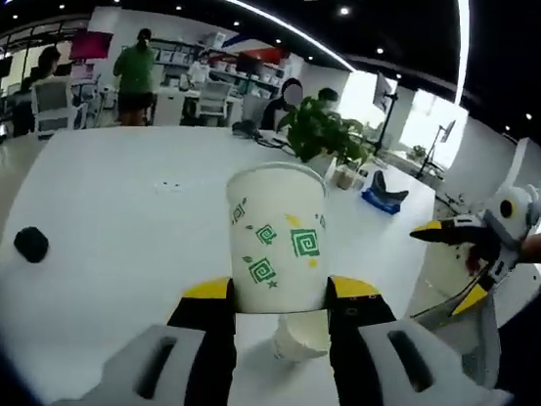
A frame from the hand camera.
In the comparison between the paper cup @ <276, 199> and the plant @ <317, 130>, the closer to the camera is the paper cup.
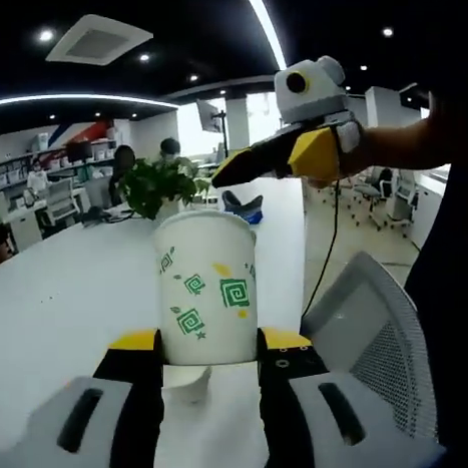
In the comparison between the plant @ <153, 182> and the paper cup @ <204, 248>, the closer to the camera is the paper cup.
